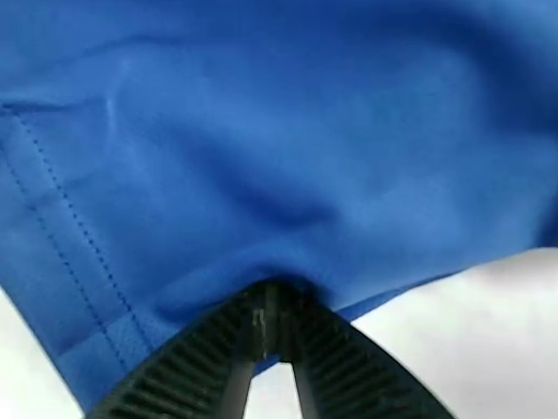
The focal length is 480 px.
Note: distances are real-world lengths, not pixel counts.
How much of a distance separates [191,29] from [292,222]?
0.052 meters

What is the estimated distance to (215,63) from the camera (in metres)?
0.119

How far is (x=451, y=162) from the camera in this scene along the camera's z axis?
4.65 inches

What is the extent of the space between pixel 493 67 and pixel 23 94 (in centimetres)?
11.2

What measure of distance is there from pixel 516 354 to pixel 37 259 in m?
0.133

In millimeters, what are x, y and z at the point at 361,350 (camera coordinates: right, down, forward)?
(17, 29, 97)

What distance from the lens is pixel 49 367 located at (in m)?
0.142

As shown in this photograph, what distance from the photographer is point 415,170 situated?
0.390 ft

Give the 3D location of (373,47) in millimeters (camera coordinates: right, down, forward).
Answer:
(22, -37, 113)

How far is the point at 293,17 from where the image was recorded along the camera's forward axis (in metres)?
0.113

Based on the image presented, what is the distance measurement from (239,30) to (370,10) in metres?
0.030

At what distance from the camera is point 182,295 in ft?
0.428

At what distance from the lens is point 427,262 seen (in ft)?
0.392

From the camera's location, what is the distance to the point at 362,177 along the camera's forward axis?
12.0cm

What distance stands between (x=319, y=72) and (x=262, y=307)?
0.191 feet

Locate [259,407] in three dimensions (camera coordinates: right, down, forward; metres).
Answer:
(-0.006, 0.058, 0.141)

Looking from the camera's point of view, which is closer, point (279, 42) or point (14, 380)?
point (279, 42)

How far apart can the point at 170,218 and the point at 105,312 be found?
3.3 cm

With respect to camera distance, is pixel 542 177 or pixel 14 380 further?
pixel 14 380

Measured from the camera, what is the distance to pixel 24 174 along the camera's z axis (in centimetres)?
12.9
